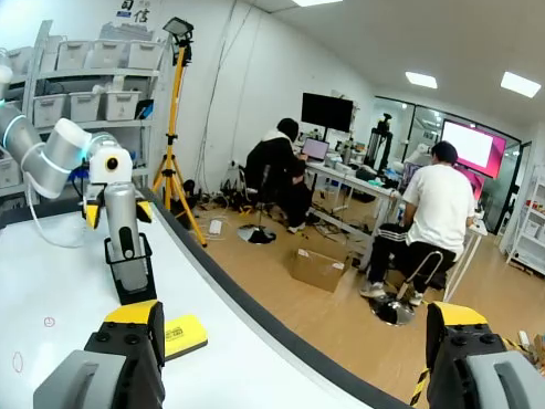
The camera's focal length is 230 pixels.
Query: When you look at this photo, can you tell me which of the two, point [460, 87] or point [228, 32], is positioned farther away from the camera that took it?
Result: point [460, 87]
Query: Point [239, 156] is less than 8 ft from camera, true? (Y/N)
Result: N
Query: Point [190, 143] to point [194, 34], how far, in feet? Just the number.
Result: 4.3
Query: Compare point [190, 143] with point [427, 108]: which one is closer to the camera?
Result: point [190, 143]
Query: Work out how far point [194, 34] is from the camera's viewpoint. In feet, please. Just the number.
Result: 6.7
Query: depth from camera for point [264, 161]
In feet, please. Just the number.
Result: 6.1
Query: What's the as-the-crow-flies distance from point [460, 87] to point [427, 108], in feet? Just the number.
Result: 4.5
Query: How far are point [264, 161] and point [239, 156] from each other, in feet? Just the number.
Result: 4.5
